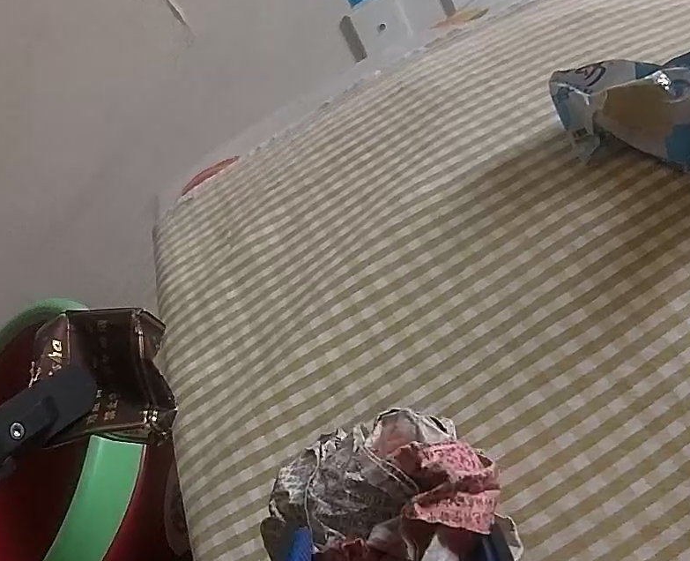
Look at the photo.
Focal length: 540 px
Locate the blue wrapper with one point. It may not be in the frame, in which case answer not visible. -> column 678, row 123
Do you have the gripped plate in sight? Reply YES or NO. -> NO
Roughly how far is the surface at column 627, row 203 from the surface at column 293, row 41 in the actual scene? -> 20.4 in
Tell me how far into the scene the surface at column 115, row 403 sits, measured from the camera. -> 7.2 in
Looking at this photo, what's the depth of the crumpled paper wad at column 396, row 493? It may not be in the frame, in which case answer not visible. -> 4.4 in
